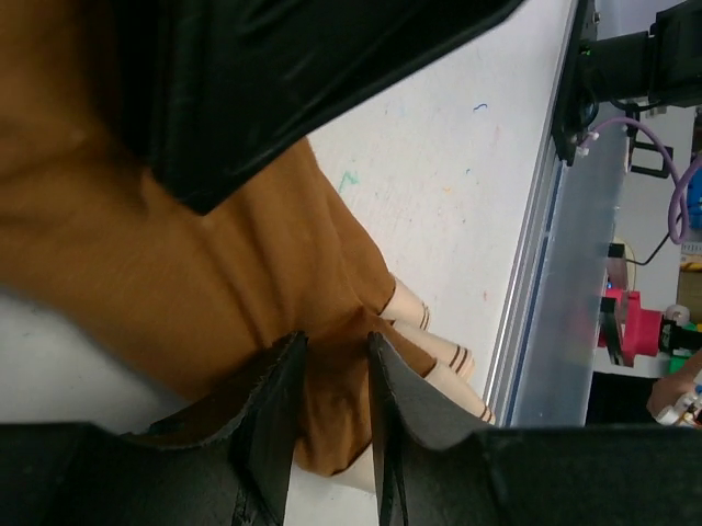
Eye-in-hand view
Q: The surface at (252,229) is how far from the camera (metres)?
A: 0.117
Q: whether the surface at (124,484) is farther from the viewer than the surface at (338,160)
Answer yes or no.
A: No
Q: depth from camera for the surface at (310,242)
Report lengths in metres.
A: 0.131
Q: How far apart, point to point, are the surface at (252,229) and the surface at (124,484) (metres)?
A: 0.083
